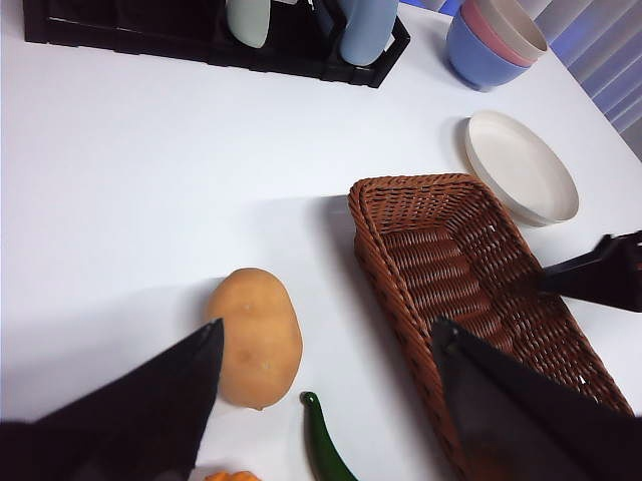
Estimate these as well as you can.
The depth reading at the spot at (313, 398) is 13.0 in.
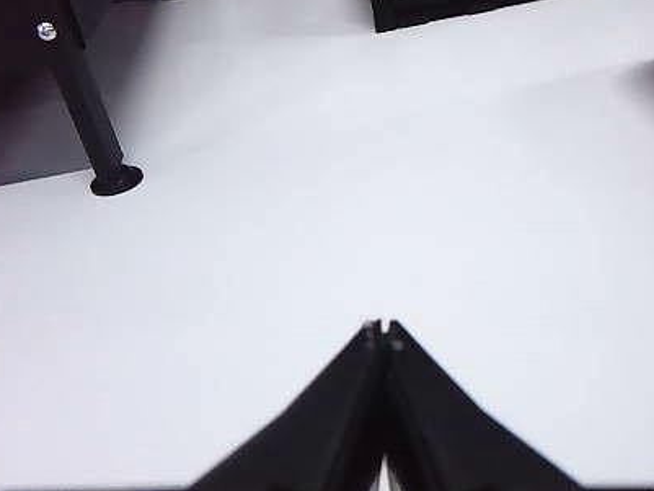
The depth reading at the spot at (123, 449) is 10.8 in.
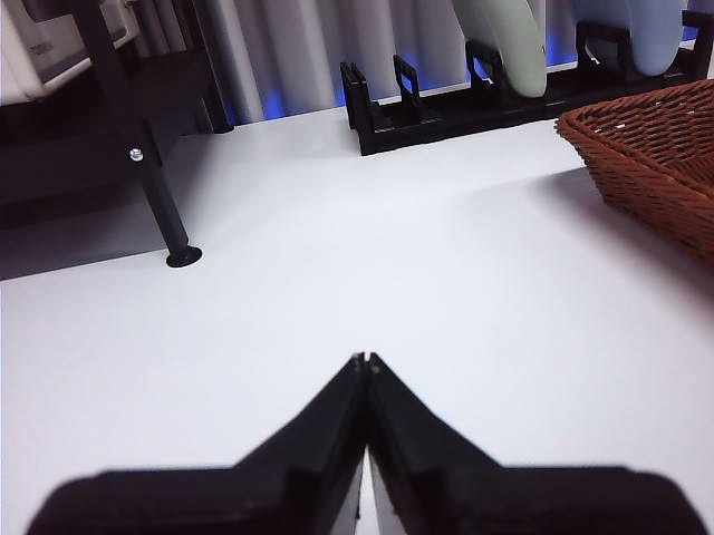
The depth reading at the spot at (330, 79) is 28.7 in.
